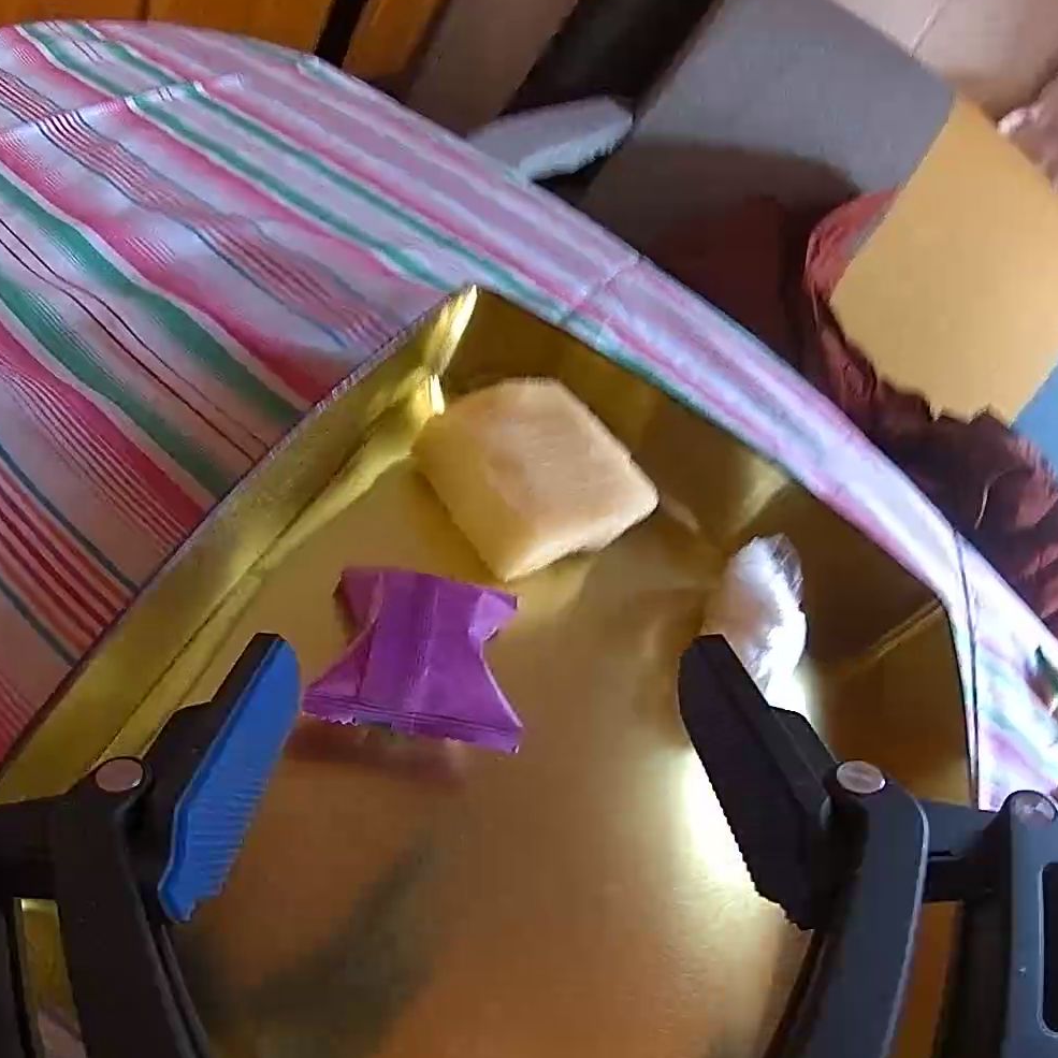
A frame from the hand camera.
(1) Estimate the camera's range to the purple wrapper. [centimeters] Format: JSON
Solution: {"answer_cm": 16.6}
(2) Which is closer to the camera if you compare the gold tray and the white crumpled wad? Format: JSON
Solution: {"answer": "gold tray"}
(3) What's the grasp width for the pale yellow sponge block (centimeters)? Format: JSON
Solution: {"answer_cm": 6.5}
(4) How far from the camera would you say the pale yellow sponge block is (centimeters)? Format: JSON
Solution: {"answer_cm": 21.5}
